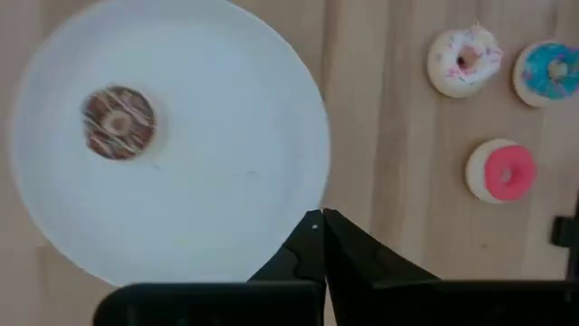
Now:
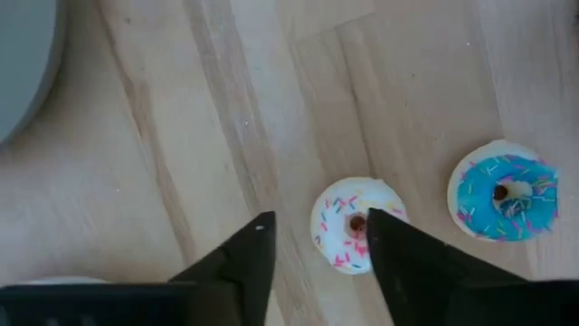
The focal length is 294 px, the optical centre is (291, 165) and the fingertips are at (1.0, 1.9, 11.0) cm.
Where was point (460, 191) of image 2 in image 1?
[530, 57]
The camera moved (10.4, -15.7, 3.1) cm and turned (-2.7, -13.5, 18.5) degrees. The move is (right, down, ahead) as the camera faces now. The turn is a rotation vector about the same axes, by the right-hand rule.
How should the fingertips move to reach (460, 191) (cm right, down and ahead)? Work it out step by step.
Match in image 1: (530, 57)
Lens distortion: small
Corrected for the turn = (530, 57) rotated by (2.7, 13.5, -18.5) degrees = (614, -94)
Shift in y = -94 - 191 = -285 px
Pixels from centre = -94 - 165 = -259 px
Depth = (focal length · move down - pixels from centre · move ahead) / shift = (294 · (-15.7) - (-259) · 3.1) / (-285) = (-4615.8 - (-802.9)) / (-285) = -3812.9 / (-285) = 13.4 cm
Right of the camera = (x - centre x) · depth / focal length = (460 - 291) · 13.4 / 294 = 7.7 cm
Down from the camera = (y - centre y) · depth / focal length = (191 - 165) · 13.4 / 294 = 1.2 cm
From the fingertips = (right, down, depth) - fingertips = (7.7, 1.2, 13.4) - (1.0, 1.9, 11.0) = (6.7, -0.7, 2.4) cm
Would the fingertips close on that exact spot? no
